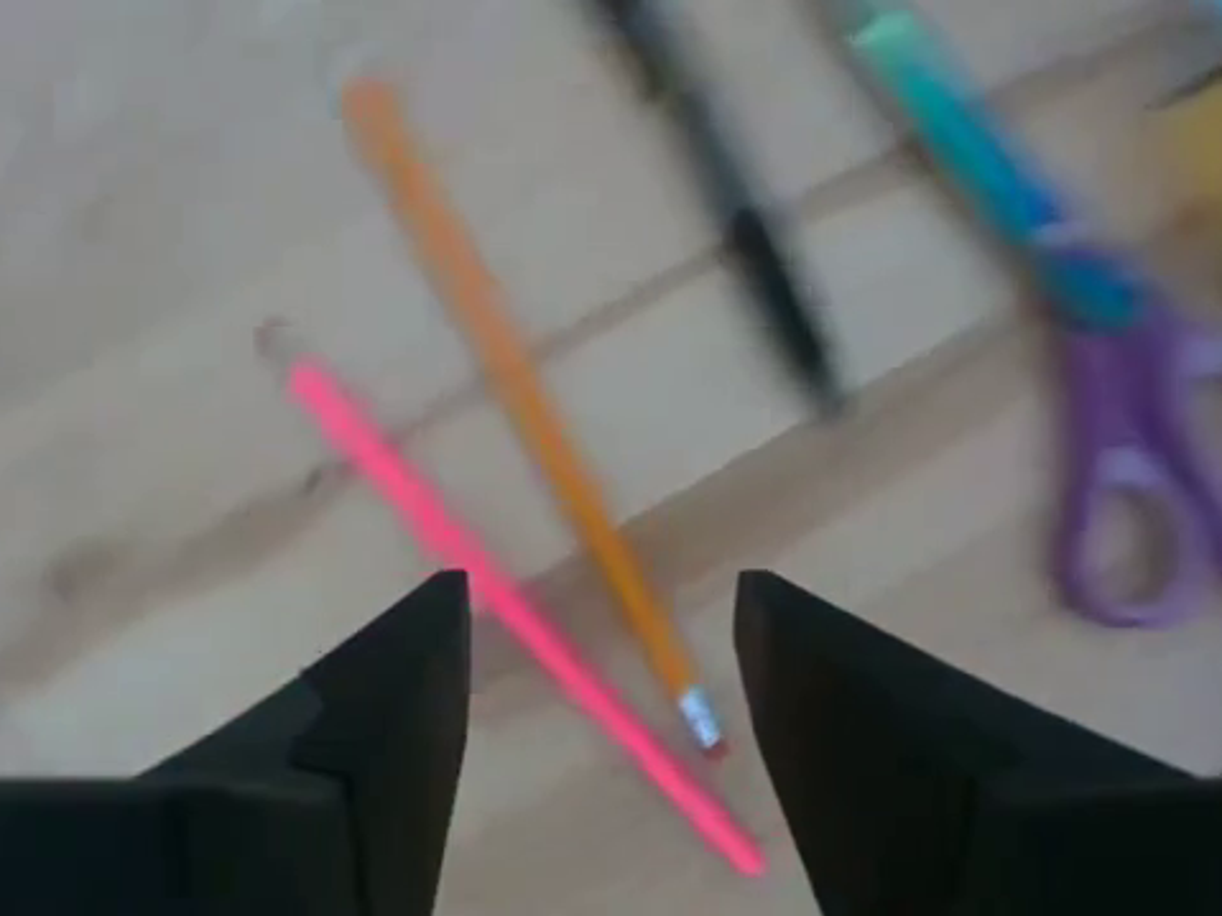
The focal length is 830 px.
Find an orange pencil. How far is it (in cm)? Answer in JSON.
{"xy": [465, 284], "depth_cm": 18.9}
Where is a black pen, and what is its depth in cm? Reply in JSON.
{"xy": [669, 85], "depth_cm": 18.9}
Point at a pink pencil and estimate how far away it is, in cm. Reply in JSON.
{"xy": [348, 424], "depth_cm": 18.9}
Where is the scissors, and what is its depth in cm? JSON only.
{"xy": [1141, 353], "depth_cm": 19.1}
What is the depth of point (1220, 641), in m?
0.206
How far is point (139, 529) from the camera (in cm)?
18.8
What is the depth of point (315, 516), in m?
0.190
